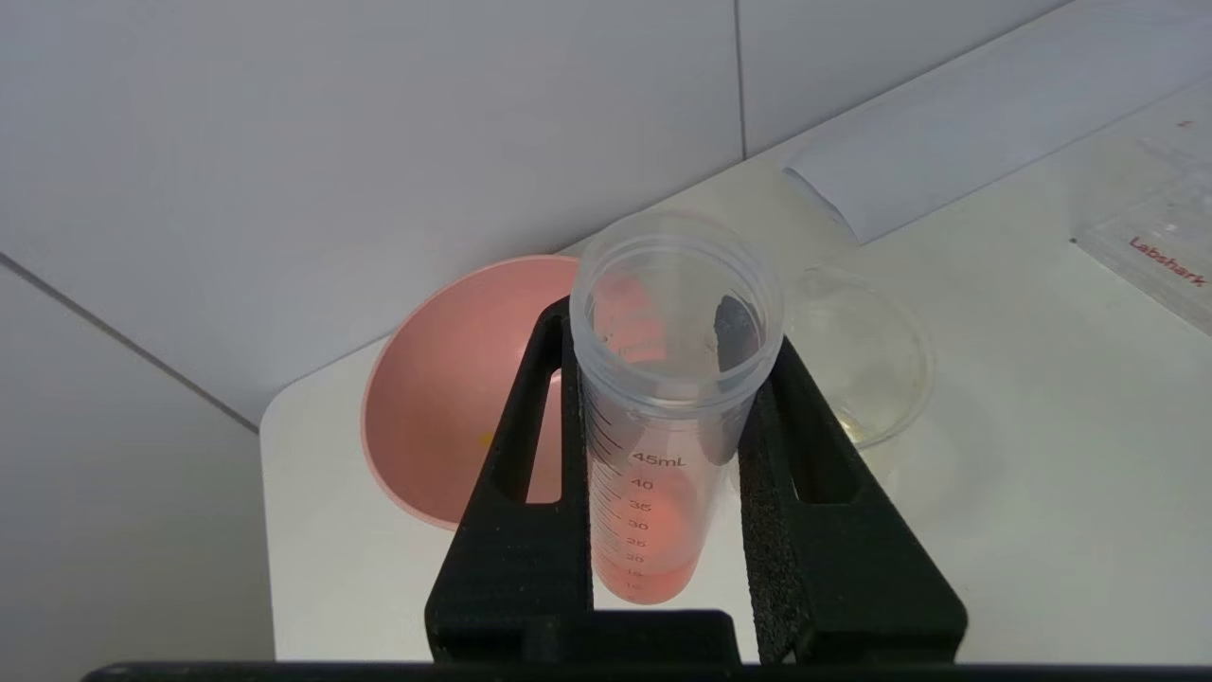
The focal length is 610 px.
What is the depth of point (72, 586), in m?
0.466
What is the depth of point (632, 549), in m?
0.135
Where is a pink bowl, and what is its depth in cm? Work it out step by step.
Position in the image: (443, 372)
Opposite edges: (391, 496), (504, 261)
Size in pixels = √((504 - 391)² + (496 - 261)²) = 261 px
Actual size ≈ 13.4 cm
Distance from the camera = focal length · actual size / size in pixels = 610 · 13.4 / 261 = 31.3 cm
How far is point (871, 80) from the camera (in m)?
0.449
